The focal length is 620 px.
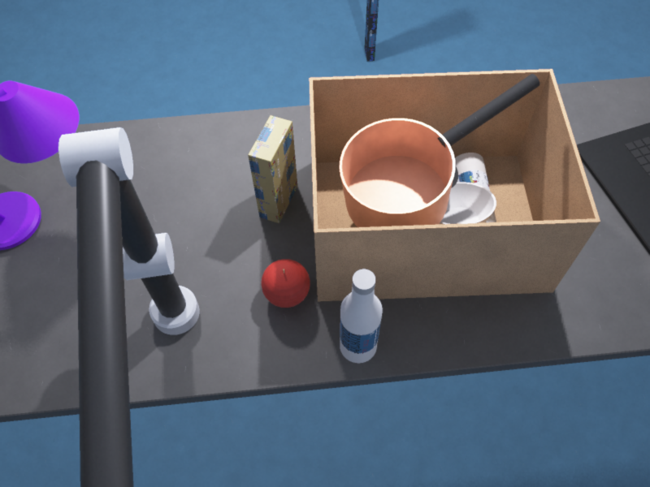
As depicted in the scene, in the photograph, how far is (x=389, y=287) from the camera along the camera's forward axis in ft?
3.359

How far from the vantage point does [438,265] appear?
964 mm

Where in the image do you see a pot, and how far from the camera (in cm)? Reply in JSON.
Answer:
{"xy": [409, 165], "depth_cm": 103.1}

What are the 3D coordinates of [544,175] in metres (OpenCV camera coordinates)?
(0.375, -0.116, 1.065)

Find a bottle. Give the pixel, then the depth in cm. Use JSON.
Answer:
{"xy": [360, 319], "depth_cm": 87.1}

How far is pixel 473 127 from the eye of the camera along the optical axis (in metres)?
0.941

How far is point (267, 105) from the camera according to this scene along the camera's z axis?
254.2 centimetres

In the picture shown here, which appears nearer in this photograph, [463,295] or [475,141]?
[463,295]

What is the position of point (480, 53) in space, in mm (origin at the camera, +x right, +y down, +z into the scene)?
(668, -818, 2682)

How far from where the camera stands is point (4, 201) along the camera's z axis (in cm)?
115.1

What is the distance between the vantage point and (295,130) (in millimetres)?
1255

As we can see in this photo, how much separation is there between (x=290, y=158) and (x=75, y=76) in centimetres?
193.0

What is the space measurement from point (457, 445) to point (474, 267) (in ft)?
3.399

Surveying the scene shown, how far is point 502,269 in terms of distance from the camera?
983 mm

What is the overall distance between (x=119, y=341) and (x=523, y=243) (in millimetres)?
590

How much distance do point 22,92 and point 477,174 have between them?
2.493 ft

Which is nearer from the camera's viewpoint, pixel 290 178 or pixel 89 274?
pixel 89 274

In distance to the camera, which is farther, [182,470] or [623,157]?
[182,470]

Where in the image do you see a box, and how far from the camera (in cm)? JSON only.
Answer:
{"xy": [274, 168], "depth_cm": 101.3}

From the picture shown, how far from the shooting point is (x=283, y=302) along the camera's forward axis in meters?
1.007
